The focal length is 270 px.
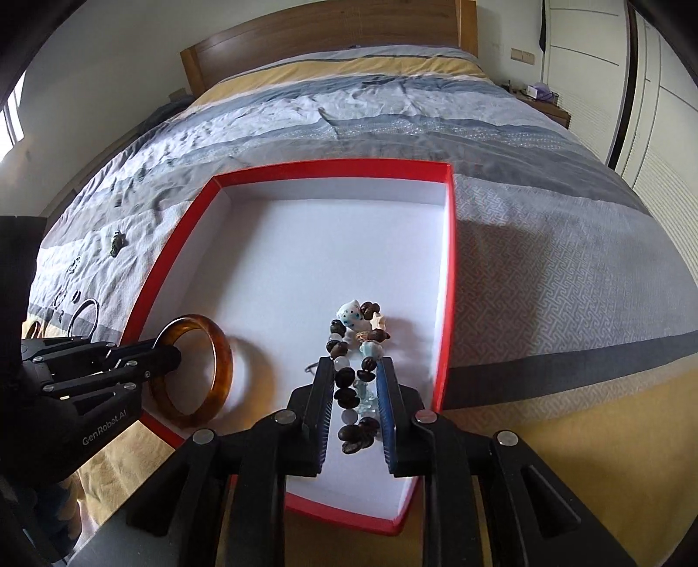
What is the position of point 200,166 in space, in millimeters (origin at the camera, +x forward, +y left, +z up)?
(369, 268, 226)

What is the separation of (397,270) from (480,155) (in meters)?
0.21

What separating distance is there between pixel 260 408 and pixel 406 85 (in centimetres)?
88.0

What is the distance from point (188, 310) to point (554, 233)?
0.30m

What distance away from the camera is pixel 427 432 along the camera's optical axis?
0.235 ft

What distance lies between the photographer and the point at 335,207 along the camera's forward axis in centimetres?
20.9

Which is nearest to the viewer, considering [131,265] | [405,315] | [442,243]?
[405,315]

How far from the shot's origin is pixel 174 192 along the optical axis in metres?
0.32

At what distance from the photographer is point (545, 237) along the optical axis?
0.17 m

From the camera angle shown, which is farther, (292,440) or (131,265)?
(131,265)

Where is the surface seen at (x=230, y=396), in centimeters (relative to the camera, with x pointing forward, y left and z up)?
(14.0, 7.4, -5.9)

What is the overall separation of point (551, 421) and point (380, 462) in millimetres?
92

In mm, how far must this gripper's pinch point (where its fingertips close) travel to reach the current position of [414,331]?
40

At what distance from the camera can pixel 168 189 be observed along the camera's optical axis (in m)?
0.32

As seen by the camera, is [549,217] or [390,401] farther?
[549,217]

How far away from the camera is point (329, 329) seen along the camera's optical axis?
6.06 inches

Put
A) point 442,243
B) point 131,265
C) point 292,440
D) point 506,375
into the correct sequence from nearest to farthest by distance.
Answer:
point 292,440
point 506,375
point 442,243
point 131,265

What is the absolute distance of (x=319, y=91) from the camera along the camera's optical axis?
24.86 inches

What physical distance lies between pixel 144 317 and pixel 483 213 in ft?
0.92

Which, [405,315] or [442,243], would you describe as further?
[442,243]

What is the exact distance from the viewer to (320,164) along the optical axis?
18.9 cm

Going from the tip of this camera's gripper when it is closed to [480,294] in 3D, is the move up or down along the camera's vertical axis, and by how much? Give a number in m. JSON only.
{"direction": "up", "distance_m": 0.038}

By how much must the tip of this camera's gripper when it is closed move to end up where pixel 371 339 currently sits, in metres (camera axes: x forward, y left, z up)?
(0.005, -0.007, 0.016)

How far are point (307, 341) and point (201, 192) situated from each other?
6.63 inches

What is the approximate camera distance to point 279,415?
0.254 ft

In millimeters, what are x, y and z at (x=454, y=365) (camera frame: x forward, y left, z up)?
(132, -52, -36)

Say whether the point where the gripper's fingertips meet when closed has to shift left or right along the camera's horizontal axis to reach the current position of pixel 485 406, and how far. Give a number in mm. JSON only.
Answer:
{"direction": "right", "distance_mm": 64}
